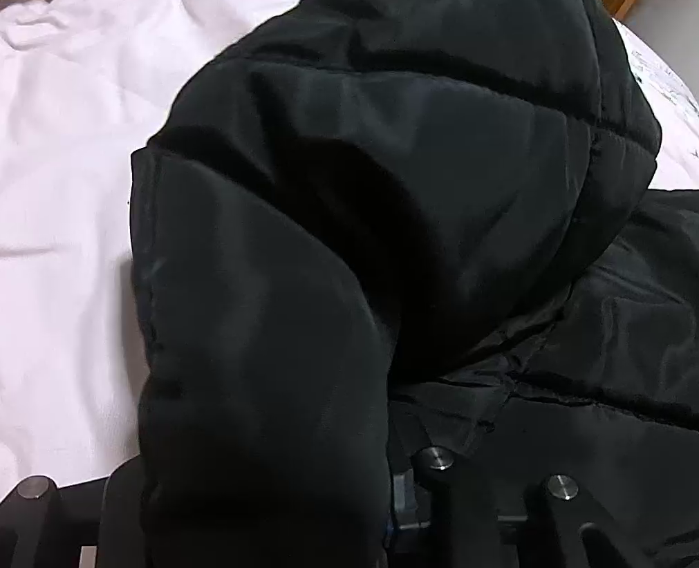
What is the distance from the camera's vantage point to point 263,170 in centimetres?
8.2

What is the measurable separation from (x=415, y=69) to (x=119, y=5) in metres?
0.337

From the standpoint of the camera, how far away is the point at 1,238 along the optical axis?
0.173 m

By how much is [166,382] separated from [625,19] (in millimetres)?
2966

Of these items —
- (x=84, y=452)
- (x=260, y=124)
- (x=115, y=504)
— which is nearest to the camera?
(x=115, y=504)

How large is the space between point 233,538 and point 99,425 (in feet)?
0.444

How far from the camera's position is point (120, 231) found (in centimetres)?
20.2

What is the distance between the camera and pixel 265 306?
0.251ft

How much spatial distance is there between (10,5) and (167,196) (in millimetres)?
415

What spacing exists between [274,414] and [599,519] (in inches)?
2.50

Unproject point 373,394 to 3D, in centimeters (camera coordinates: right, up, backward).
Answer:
(0.5, -2.2, -8.1)

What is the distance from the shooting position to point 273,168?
83mm

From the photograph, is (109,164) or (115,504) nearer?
(115,504)

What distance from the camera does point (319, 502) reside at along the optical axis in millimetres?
68

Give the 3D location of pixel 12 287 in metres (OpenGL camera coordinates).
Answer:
(-0.170, -0.004, -0.167)

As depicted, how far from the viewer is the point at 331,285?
83 millimetres

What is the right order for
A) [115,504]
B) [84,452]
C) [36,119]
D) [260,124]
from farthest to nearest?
[36,119]
[84,452]
[260,124]
[115,504]

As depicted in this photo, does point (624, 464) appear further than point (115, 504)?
Yes

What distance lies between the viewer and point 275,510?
2.56 inches

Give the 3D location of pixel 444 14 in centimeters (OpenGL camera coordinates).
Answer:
(2.9, 7.5, -10.0)

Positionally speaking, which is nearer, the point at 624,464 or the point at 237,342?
the point at 237,342

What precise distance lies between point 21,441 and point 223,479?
152 millimetres

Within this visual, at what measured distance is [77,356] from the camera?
169 mm
